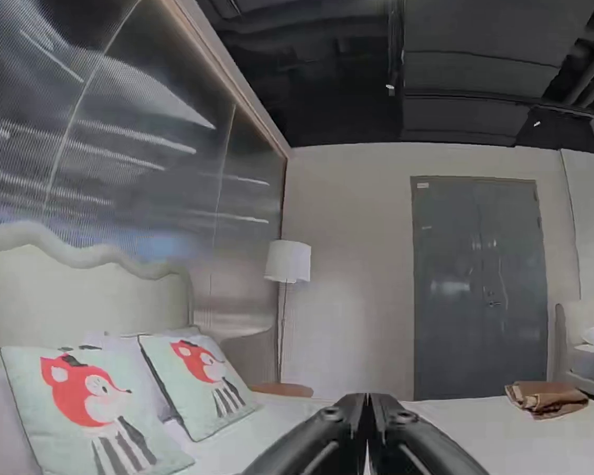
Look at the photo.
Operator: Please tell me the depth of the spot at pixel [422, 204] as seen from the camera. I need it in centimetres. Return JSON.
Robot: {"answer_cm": 288.5}
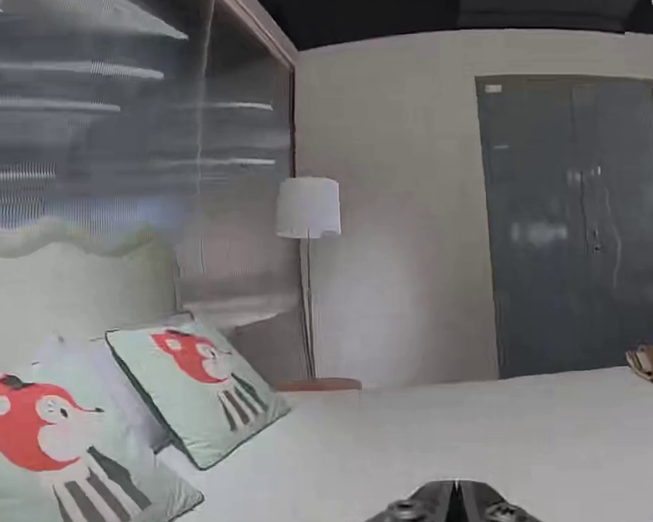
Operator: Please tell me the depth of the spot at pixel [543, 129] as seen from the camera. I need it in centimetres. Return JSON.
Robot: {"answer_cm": 262.0}
